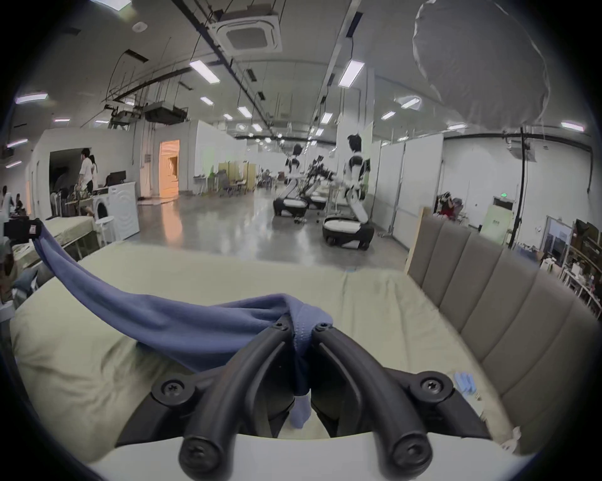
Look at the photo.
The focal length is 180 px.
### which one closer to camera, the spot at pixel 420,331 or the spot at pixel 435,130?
That would be the spot at pixel 420,331.

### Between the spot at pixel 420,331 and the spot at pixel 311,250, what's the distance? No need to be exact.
approx 187 centimeters

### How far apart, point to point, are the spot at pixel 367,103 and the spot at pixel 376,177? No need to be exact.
Just about 331 centimeters.

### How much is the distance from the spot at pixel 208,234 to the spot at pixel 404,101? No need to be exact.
roughly 862 centimeters

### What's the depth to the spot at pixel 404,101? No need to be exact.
Close to 519 centimeters.

